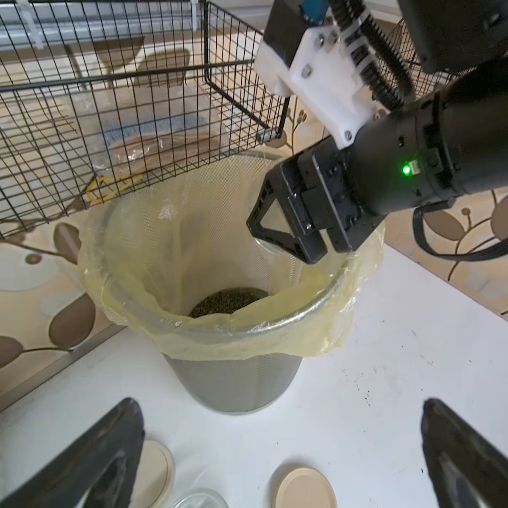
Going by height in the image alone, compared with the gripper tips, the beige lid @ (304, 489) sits lower.
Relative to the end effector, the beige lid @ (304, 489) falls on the right.
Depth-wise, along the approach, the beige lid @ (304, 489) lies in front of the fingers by 5.6 inches.
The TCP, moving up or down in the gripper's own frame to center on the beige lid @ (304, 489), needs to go 13.6 inches down.
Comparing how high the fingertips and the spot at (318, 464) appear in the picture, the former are higher.
